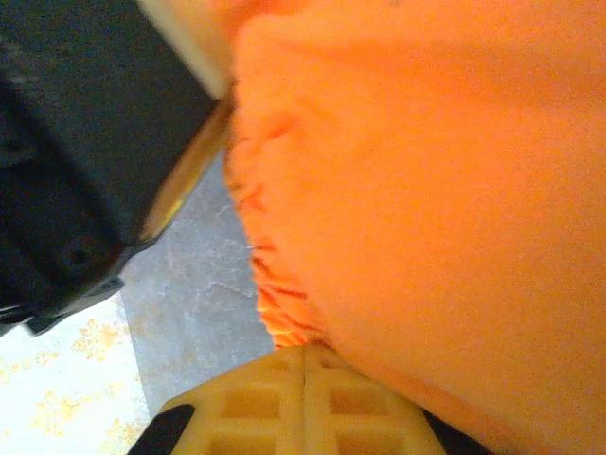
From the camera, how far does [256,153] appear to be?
0.080m

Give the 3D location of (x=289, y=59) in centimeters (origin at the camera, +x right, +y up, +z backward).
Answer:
(-0.3, 3.2, -7.1)

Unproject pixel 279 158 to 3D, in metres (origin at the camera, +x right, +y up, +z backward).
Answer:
(-0.005, 0.013, -0.075)

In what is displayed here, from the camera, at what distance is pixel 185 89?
7.9 cm

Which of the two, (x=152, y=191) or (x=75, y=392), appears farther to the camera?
(x=75, y=392)

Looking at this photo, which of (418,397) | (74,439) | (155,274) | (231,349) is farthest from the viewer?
(74,439)

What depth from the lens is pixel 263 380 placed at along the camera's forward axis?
2.68 inches

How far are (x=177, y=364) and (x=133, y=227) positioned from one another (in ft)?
0.895

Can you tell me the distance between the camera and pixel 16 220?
0.240 ft

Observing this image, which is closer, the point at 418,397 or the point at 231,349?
the point at 418,397

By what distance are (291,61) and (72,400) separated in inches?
21.89

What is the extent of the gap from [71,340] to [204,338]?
0.335 m

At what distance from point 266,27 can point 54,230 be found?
0.059 meters

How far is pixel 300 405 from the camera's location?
0.061 m

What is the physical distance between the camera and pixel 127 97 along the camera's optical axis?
74mm

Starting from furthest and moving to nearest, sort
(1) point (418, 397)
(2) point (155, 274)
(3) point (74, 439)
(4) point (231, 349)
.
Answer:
(3) point (74, 439) > (2) point (155, 274) > (4) point (231, 349) > (1) point (418, 397)

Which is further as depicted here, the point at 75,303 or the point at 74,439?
the point at 74,439

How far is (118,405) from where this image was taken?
49.8 centimetres

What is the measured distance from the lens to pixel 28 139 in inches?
2.84

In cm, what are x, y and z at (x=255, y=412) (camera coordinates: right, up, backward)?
(-0.9, -3.4, -6.7)

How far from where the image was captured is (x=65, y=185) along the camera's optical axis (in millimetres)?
75

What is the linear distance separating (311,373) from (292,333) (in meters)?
0.022
